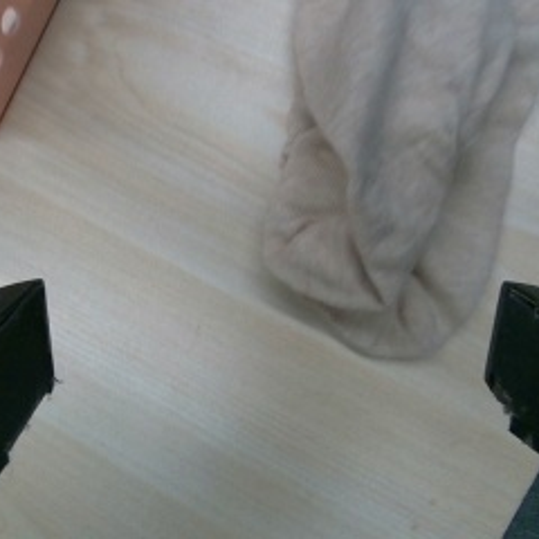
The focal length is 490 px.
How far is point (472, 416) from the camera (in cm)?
17.8
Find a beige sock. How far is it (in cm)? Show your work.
Location: (421, 70)
Opposite edges: (285, 151), (507, 184)
Size in the image = √((507 - 285)² + (184 - 151)²) = 224 px
True size ≈ 8.1 cm
Distance from the camera = focal length · true size / size in the image = 490 · 8.1 / 224 = 17.7 cm
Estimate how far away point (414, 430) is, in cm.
18.1
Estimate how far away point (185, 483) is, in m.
0.191
